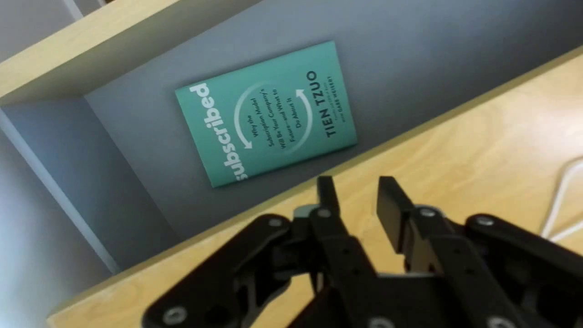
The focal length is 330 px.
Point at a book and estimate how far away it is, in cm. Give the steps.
Position in the image: (266, 114)
Edge pixels: (253, 64), (285, 166)
Size in the image = sqrt((285 - 253)^2 + (166 - 64)^2) = 107 px
Physical size ≈ 14.4 cm
Distance = focal length * physical size / size in the image = 330 * 14.4 / 107 = 44.4 cm
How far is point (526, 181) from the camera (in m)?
0.32
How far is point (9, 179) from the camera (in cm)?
33.5
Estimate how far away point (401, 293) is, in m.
0.09
